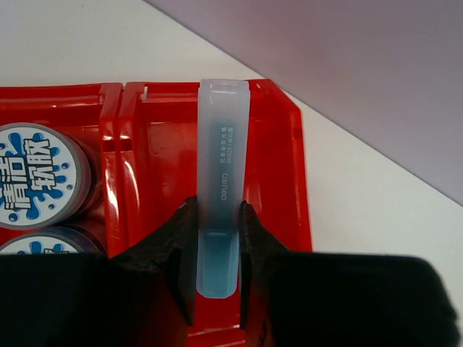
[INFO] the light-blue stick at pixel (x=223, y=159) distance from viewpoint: 14 cm
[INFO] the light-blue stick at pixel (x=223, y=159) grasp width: 2 cm
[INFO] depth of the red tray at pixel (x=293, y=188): 20 cm
